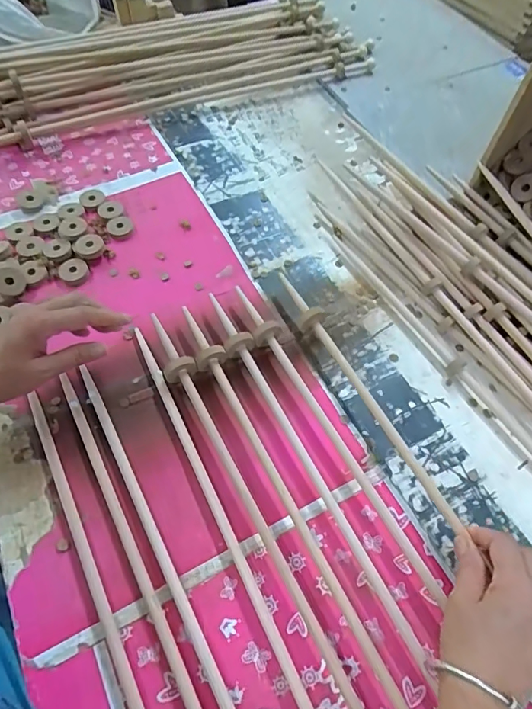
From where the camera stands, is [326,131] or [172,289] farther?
[326,131]

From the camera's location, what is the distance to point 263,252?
600mm

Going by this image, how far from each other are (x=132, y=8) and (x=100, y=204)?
0.393m

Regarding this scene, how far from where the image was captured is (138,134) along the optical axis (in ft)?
2.305

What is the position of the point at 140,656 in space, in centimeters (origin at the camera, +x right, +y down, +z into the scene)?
(-10.3, 24.8, 36.5)

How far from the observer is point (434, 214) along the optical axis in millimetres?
549

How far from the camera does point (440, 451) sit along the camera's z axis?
46.7 cm

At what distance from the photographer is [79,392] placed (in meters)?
0.467

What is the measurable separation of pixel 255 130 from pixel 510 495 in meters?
0.635

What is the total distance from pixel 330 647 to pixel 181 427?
0.237m

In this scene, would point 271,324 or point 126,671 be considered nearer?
point 126,671

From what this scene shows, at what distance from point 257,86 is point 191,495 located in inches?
27.33

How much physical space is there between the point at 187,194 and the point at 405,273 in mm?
329

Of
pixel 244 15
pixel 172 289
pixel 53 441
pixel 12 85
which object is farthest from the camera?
pixel 244 15

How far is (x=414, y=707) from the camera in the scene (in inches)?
14.04

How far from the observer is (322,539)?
41.9cm

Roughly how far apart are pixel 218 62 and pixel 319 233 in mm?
399

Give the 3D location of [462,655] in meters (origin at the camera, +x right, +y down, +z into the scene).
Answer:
(0.137, 0.209, 0.309)

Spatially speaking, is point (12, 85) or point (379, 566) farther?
point (12, 85)

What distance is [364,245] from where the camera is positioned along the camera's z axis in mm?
603

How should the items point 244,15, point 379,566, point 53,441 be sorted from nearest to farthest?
point 379,566 < point 53,441 < point 244,15

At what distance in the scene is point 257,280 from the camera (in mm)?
573

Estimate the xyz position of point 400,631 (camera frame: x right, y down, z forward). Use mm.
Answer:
(116, 238, 382)
